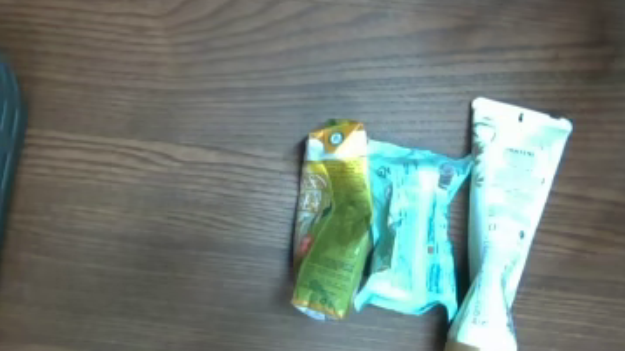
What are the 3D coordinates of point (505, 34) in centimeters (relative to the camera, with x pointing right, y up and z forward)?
(15.2, 11.1, 46.4)

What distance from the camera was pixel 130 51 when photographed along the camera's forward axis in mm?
438

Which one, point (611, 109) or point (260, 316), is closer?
point (260, 316)

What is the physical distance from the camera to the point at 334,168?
1.247ft

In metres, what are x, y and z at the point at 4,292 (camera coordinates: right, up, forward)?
(-0.233, -0.088, 0.411)

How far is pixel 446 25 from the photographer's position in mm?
461

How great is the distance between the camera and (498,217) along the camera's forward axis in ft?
1.325

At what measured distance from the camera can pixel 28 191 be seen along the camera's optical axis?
42.0 centimetres

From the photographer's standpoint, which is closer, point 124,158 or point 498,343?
point 498,343

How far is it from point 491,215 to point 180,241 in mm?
228

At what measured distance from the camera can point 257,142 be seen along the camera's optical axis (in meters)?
0.439

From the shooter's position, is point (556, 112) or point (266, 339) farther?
point (556, 112)

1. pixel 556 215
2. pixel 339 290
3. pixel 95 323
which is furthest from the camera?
pixel 556 215

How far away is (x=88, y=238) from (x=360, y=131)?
8.66 inches

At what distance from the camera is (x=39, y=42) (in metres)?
0.433

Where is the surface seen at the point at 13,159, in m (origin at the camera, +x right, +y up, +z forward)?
(-0.214, 0.011, 0.394)

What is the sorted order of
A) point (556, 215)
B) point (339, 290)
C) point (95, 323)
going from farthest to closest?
1. point (556, 215)
2. point (95, 323)
3. point (339, 290)

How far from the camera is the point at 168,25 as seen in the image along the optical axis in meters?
0.443

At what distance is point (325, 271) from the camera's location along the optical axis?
370mm

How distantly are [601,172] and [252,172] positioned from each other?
275mm

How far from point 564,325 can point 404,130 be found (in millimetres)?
197

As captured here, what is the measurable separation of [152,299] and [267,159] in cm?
13.8

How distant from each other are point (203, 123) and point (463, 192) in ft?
0.671
